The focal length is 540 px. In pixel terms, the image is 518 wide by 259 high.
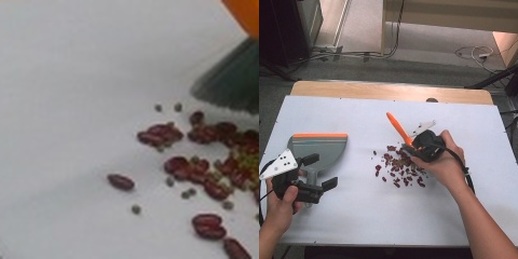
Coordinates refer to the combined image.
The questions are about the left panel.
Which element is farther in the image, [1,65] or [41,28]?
[41,28]

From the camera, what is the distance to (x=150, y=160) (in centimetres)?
31.3

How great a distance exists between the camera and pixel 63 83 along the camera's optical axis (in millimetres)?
372

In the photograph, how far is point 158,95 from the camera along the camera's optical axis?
37.8 cm

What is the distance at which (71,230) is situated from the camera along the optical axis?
0.845ft

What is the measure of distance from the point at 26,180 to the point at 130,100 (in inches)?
4.35

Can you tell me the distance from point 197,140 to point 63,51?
0.134m

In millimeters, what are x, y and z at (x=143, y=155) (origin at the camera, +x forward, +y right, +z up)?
(317, 9, -16)

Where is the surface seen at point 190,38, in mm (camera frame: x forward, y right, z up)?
(472, 54, 78)

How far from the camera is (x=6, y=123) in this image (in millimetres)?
323

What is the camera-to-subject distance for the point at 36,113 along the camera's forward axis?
336 mm

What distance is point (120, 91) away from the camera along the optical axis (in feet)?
1.233

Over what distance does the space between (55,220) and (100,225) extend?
21mm

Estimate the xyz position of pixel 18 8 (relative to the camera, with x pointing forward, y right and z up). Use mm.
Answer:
(462, -89, 97)

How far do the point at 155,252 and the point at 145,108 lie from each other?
0.131m

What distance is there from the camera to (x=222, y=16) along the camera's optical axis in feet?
1.748

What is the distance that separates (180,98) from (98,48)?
0.085 meters

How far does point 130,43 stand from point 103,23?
1.53 inches

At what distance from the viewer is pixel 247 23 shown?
30.5cm
